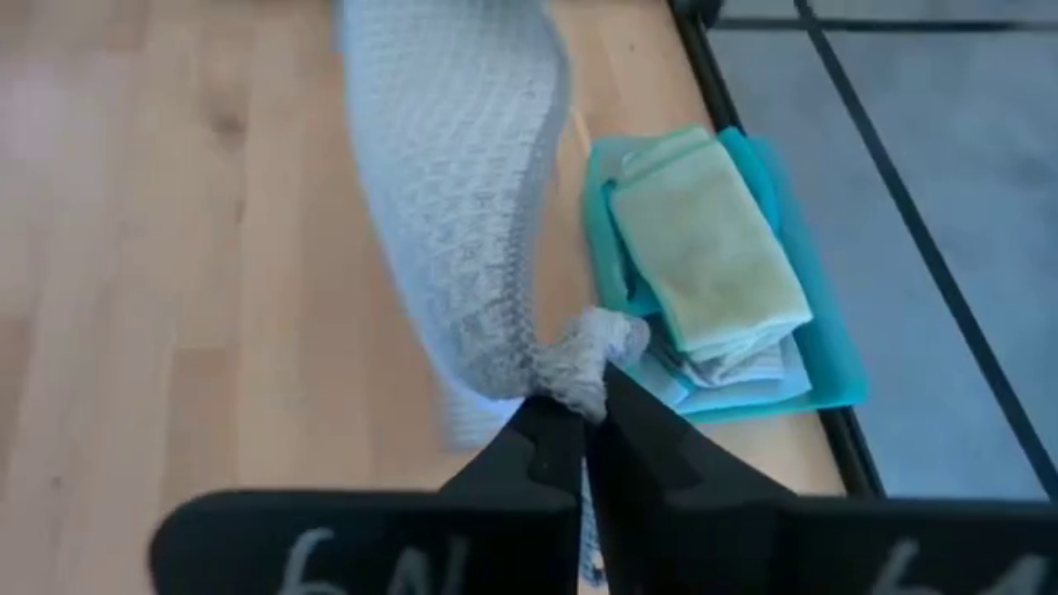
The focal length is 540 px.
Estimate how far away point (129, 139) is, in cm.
47.4
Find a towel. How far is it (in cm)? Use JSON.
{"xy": [706, 255], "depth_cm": 43.5}
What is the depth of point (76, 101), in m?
0.481
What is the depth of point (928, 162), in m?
1.736
